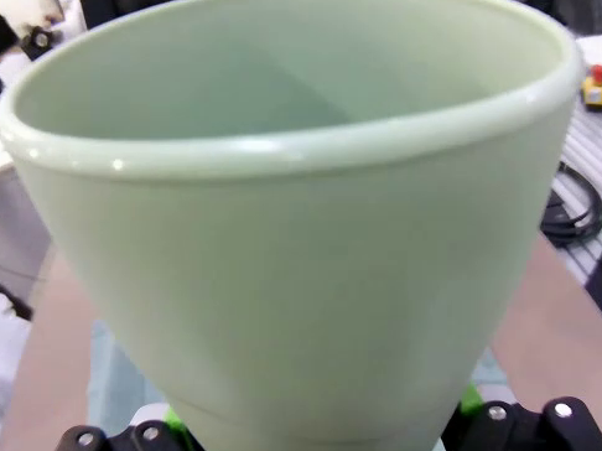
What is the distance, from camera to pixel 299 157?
43mm

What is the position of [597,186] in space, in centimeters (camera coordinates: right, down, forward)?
(52.0, -6.3, 66.8)

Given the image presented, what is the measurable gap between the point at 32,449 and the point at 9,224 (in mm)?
963

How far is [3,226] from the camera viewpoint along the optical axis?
1084 millimetres

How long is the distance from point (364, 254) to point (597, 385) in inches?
14.11

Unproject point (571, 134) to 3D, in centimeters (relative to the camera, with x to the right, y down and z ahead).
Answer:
(55.7, -18.1, 79.8)

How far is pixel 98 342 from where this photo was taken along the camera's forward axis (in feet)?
1.436

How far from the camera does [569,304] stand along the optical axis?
35.9 centimetres

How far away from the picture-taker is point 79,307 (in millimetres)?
489

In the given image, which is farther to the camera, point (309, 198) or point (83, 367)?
point (83, 367)

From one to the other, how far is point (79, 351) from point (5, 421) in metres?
0.120

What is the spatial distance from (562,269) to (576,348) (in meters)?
0.094

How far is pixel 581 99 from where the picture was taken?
2.905 feet

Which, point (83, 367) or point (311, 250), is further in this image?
point (83, 367)

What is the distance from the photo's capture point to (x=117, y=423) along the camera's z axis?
1.094 feet

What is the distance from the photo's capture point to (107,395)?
0.351 metres

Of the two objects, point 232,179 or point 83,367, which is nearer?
point 232,179

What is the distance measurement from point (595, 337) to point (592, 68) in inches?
30.31

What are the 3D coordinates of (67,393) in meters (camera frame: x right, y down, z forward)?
(-0.234, 0.172, 0.392)

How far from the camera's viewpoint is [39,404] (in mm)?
384
